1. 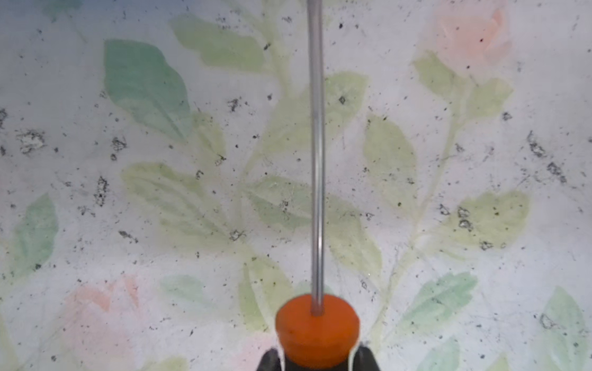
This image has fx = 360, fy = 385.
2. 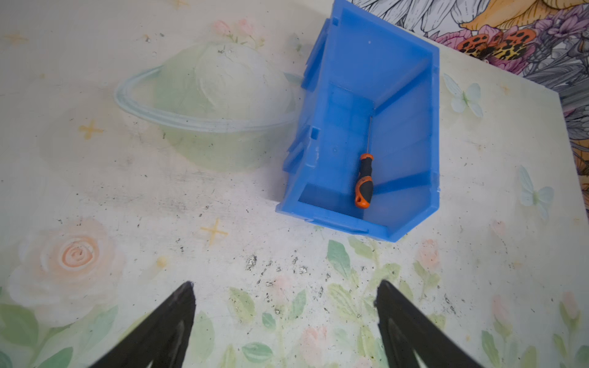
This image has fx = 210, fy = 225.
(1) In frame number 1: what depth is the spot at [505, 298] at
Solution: about 18.2 cm
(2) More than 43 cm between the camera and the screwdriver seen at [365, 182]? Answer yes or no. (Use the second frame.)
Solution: no
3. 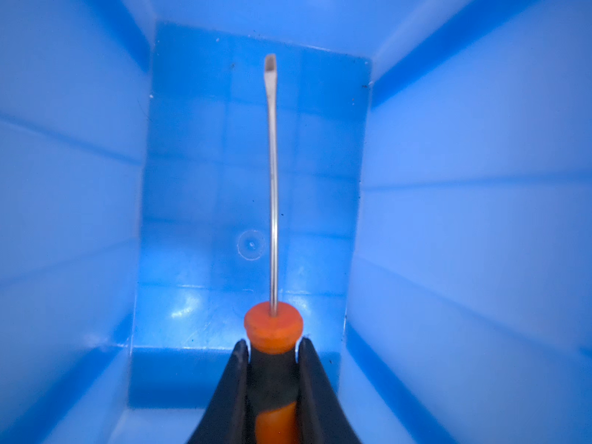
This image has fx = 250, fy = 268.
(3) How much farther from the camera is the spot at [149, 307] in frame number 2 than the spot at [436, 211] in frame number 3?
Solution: 12.8 cm
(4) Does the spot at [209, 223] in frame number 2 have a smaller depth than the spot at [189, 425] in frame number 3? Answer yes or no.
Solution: no
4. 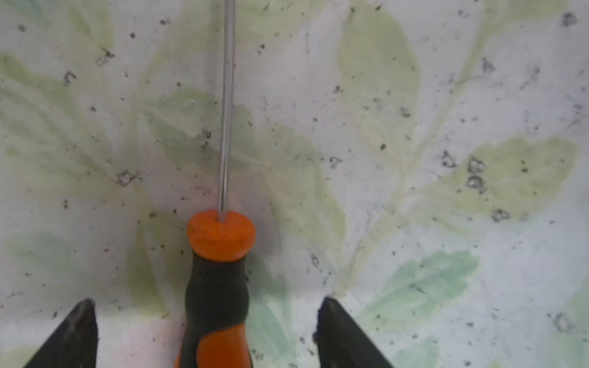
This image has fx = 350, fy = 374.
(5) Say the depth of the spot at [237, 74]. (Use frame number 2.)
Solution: about 31.3 cm
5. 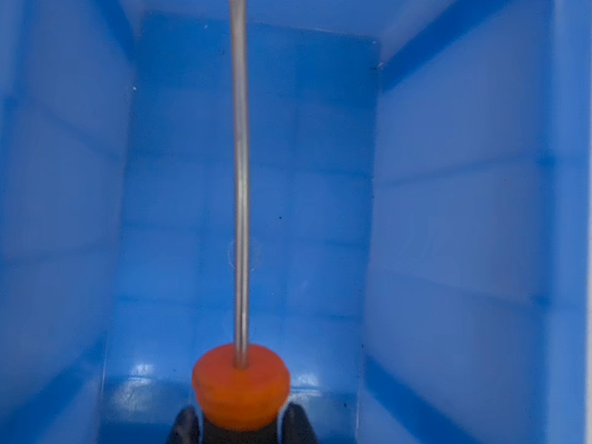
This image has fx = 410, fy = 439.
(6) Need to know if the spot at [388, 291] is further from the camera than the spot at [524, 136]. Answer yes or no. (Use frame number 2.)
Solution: no
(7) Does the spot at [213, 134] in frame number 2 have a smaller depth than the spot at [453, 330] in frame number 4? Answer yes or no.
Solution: no
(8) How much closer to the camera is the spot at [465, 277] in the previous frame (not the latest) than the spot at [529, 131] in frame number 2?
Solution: 32.8 cm
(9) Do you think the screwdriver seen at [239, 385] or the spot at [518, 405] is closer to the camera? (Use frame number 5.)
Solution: the screwdriver seen at [239, 385]
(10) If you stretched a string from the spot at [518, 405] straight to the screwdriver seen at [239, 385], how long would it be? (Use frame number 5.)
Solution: about 7.8 cm
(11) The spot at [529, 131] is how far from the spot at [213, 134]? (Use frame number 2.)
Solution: about 69.1 cm
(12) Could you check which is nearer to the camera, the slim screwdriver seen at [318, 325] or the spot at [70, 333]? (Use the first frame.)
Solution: the slim screwdriver seen at [318, 325]
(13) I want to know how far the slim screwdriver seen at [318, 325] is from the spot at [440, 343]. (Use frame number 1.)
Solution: about 13.1 cm
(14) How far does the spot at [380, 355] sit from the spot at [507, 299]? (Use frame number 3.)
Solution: about 6.7 cm
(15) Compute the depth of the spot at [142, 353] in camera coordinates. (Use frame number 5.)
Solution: about 19.4 cm
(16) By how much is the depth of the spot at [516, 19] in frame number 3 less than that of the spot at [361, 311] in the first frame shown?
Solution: 10.6 cm
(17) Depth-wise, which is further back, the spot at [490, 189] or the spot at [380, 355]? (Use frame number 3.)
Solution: the spot at [380, 355]
